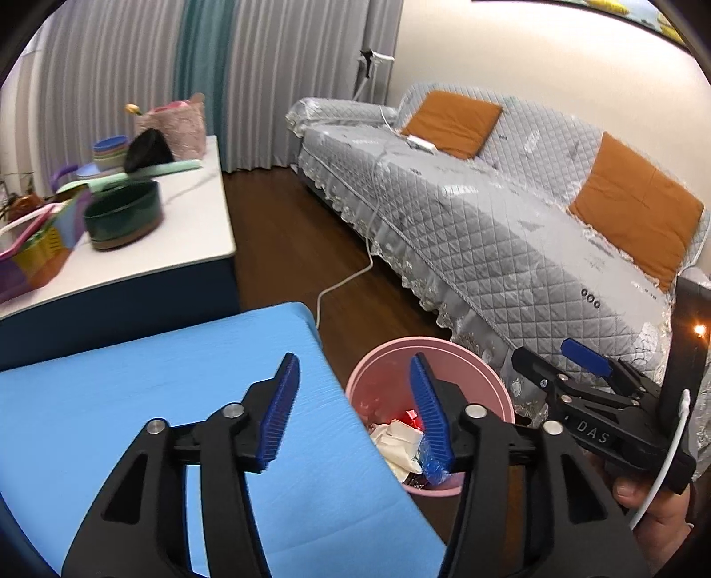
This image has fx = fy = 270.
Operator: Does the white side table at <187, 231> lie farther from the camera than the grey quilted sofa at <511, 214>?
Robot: no
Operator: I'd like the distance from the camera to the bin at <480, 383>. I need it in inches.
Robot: 15.5 inches
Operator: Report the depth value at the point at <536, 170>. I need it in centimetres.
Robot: 92.7 centimetres
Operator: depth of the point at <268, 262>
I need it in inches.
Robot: 39.8 inches
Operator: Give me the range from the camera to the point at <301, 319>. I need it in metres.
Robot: 0.379 metres
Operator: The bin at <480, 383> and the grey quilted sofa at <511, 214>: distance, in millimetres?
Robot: 421 millimetres
